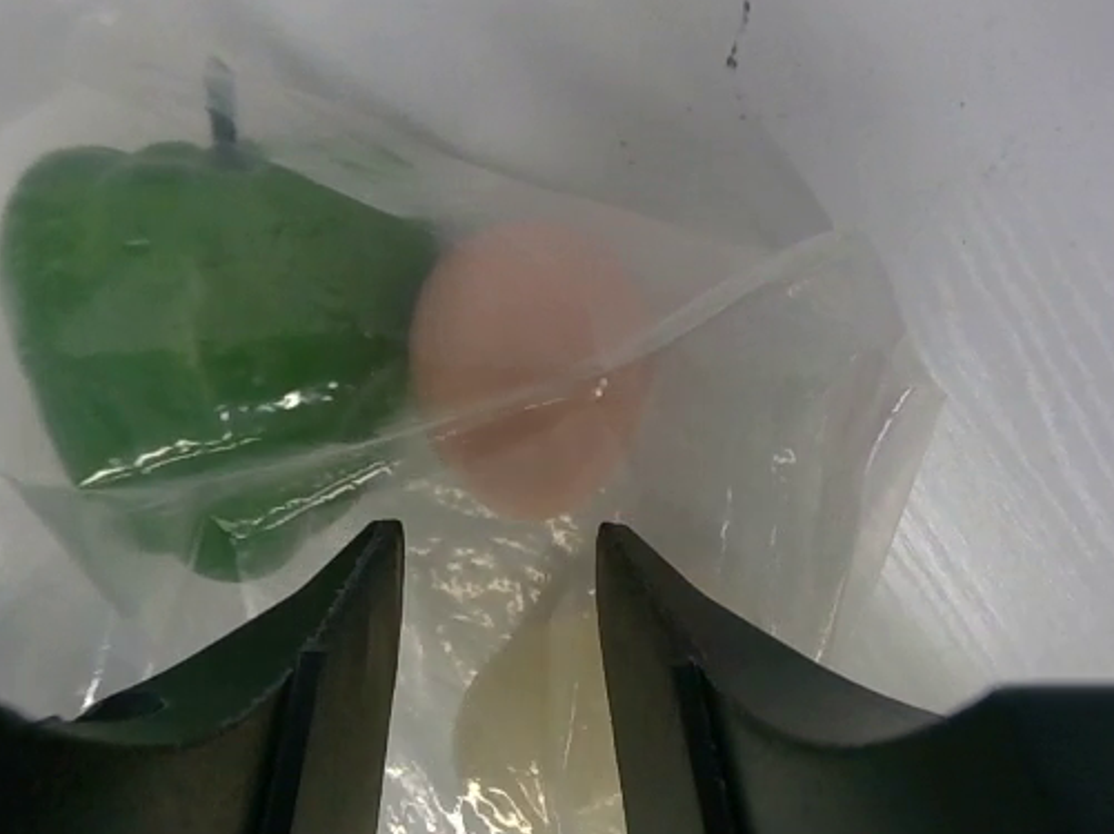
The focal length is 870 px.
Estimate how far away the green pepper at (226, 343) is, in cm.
17.8
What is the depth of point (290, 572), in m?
0.21
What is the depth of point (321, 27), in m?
0.20
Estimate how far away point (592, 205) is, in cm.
19.2
